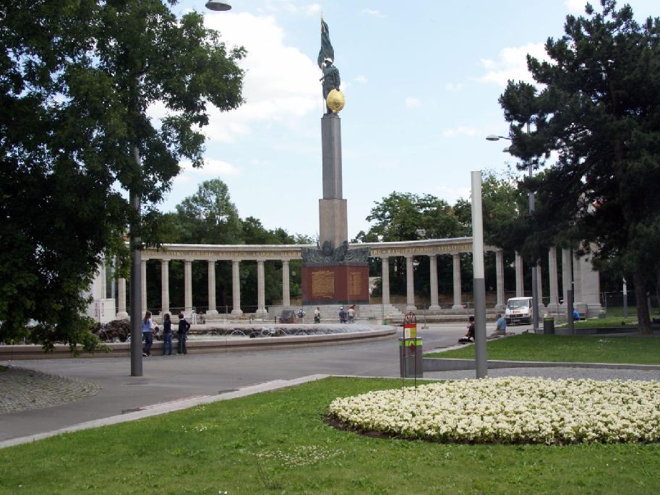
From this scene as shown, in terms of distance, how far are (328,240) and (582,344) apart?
79.7ft

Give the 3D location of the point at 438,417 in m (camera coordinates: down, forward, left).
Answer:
(2.34, 10.80, -1.49)

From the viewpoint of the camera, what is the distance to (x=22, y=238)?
17527 mm

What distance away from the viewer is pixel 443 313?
230ft

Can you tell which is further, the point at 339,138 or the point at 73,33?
the point at 339,138

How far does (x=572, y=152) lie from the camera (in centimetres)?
3472

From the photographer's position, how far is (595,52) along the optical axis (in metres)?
32.9

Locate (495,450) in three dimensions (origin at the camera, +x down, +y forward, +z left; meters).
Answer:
(2.46, 9.51, -2.01)

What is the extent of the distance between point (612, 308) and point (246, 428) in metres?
63.4

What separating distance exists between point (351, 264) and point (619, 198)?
20.2 meters

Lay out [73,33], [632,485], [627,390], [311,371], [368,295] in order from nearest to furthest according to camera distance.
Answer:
[632,485] < [627,390] < [73,33] < [311,371] < [368,295]

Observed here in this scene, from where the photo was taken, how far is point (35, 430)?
13568 mm

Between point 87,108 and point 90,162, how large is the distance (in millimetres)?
1498

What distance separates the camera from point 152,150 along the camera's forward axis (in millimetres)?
19392

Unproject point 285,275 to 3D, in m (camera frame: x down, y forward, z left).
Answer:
(2.76, 76.57, 4.39)

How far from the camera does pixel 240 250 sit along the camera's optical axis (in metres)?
74.8

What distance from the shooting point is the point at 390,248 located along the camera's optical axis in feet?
247

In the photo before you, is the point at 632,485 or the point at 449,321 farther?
the point at 449,321

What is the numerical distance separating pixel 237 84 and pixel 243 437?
1189 centimetres

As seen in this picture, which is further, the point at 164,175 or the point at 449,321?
the point at 449,321

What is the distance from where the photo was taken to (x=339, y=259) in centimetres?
4970

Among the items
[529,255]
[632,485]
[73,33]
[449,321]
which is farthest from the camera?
[449,321]

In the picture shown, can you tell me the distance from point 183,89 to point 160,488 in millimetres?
12928
